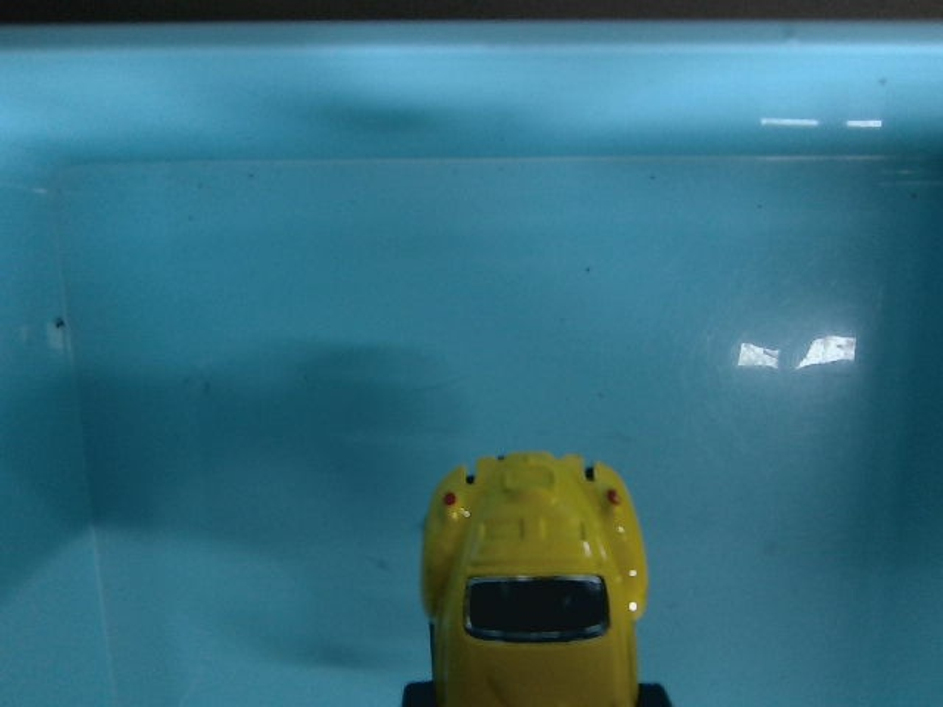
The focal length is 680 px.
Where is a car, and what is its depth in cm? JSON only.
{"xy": [535, 570], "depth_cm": 11.7}
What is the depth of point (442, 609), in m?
0.124
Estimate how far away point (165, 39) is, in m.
0.105
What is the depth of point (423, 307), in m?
0.206
